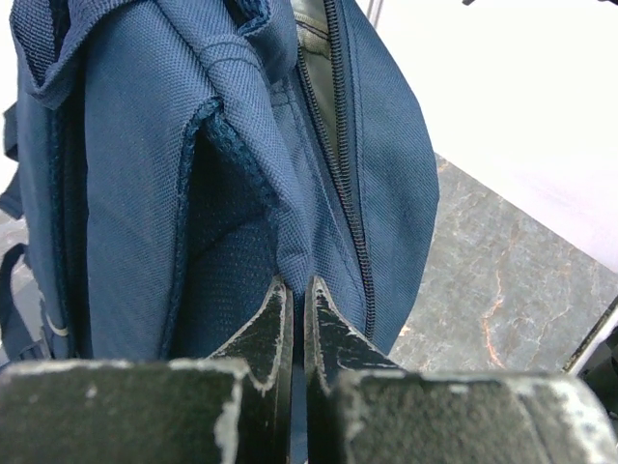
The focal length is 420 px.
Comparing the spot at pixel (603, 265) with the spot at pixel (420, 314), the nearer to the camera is the spot at pixel (420, 314).
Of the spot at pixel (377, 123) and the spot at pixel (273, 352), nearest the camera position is the spot at pixel (273, 352).
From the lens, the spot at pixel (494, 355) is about 57.2 centimeters away.
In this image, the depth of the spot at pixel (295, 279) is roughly 12.7 centimeters.
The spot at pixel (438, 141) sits 94.1 centimeters from the camera.
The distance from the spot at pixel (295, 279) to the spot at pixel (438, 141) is 89.3 centimeters.
